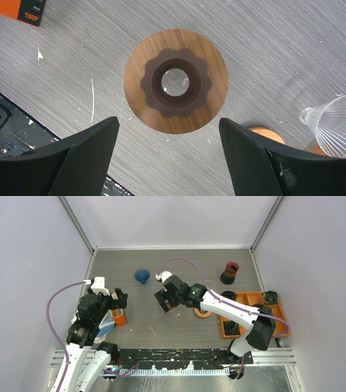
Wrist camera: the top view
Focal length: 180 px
Along the approach direction, how far is the wood-collared dripper located at x=175, y=85 past the fingertips, in cm? Reply in plain English.
The fingertips would come level with the wood-collared dripper located at x=175, y=85 after a forward move of 13.8 centimeters.
Sideways adjustment for the wood-collared dripper located at x=175, y=85, in cm? Reply in plain English.
I need to move sideways to line up with the wood-collared dripper located at x=175, y=85, and the move is 1.2 centimeters to the right.
